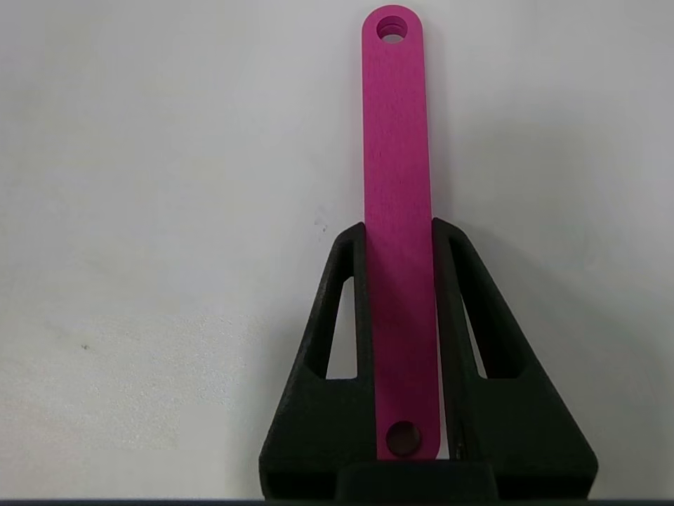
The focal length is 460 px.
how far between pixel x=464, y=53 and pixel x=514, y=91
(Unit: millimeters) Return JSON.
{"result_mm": 19}

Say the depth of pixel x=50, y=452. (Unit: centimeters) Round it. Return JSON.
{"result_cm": 13}

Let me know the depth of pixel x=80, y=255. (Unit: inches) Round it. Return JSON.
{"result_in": 5}

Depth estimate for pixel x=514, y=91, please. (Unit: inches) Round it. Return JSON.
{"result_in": 5}

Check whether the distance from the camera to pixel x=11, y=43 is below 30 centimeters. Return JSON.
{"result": true}

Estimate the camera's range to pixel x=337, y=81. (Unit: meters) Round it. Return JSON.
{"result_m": 0.14}

